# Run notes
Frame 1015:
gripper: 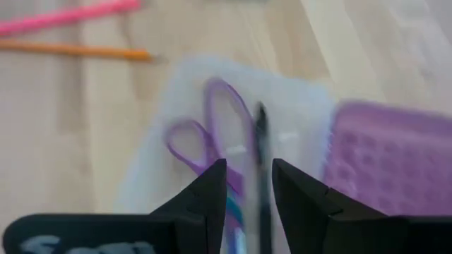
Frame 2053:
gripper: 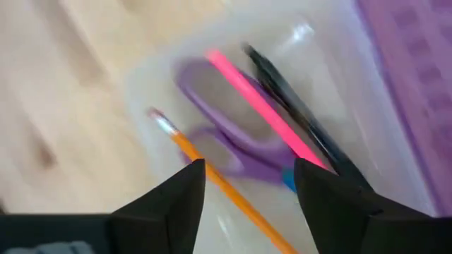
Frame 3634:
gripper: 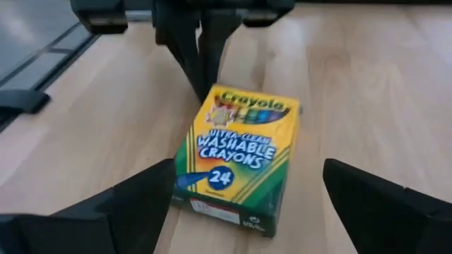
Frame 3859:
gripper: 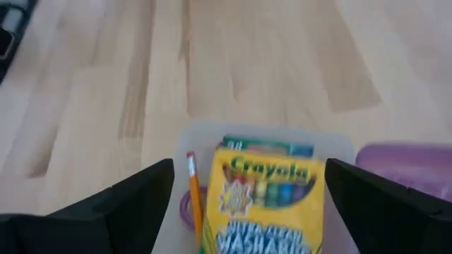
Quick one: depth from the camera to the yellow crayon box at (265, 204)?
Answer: The depth of the yellow crayon box at (265, 204) is 5.6 inches.
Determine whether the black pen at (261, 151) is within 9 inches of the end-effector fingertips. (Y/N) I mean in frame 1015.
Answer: Y.
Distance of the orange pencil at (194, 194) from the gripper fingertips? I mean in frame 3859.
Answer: The distance from the fingertips to the orange pencil at (194, 194) is 3.0 inches.
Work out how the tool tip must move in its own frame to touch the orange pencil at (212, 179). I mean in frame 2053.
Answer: Seen from the gripper's frame, the fingertips reach the orange pencil at (212, 179) by moving 0.8 inches left, 1.5 inches down and 1.8 inches forward.
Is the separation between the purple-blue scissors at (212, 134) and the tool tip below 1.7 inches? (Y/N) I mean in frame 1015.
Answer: N.
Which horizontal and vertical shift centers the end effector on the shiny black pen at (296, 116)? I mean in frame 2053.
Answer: The in-plane displacement between the gripper axis and the shiny black pen at (296, 116) amounts to 1.3 inches right and 0.5 inches up.
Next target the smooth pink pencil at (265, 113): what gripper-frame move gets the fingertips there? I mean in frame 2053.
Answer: For the jaws to reach the smooth pink pencil at (265, 113), they need to travel 0.5 inches right, 0.6 inches up and 1.4 inches forward.
